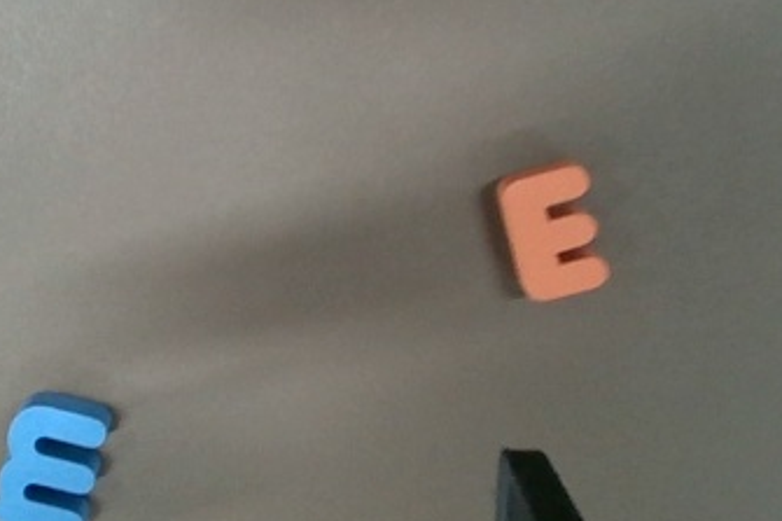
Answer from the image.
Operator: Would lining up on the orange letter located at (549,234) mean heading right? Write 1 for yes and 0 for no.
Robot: 1
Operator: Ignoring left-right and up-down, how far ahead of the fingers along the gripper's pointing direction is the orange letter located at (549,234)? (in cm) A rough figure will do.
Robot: 6 centimeters
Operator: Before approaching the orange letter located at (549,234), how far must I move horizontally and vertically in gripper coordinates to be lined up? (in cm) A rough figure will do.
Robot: right by 7 centimeters and up by 4 centimeters
